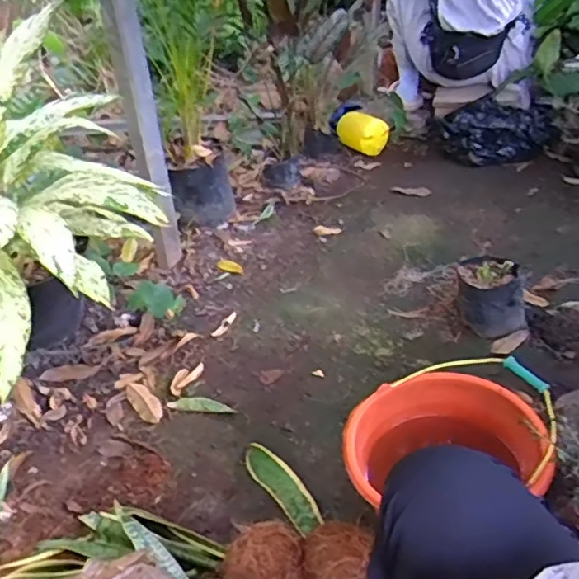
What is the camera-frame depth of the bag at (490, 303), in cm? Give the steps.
Edges: (491, 256), (491, 339)
Actual size across the view ≈ 18.4 cm
Size in pixels = 339 - 256 = 83 px
Focal length ≈ 590 px
Distance from the camera = focal length · actual size / size in pixels = 590 · 18.4 / 83 = 130.8 cm
